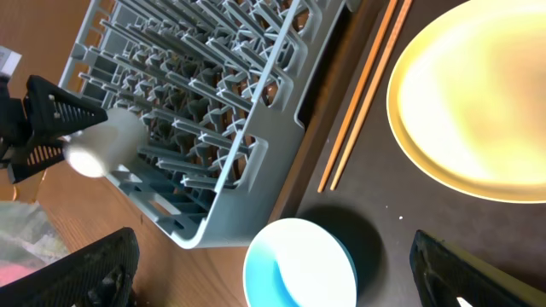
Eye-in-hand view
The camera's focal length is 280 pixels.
The gripper-frame move from the fingertips to the yellow plate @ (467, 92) is 180 mm to the right, 16 mm up and 183 mm forward.
